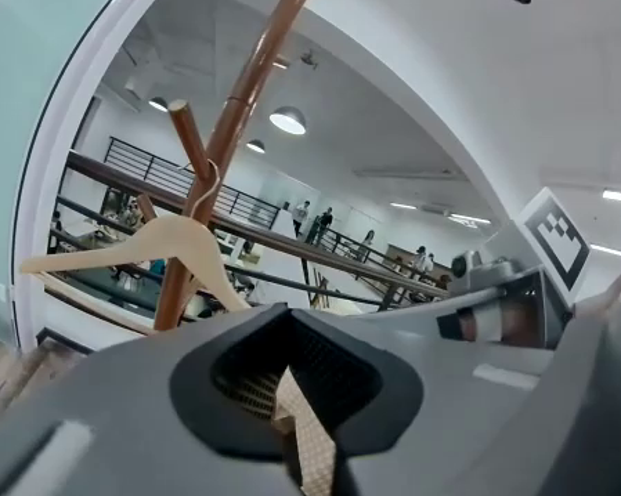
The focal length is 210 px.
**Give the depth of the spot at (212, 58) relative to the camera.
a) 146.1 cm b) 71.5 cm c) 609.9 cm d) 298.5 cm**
d

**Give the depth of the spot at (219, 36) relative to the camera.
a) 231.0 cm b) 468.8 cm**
a

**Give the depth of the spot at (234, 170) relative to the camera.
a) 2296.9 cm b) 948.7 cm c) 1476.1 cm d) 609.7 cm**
d

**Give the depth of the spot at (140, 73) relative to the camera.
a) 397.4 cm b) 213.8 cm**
b

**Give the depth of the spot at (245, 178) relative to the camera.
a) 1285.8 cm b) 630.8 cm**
b

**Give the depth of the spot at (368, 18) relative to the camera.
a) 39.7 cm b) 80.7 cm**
b

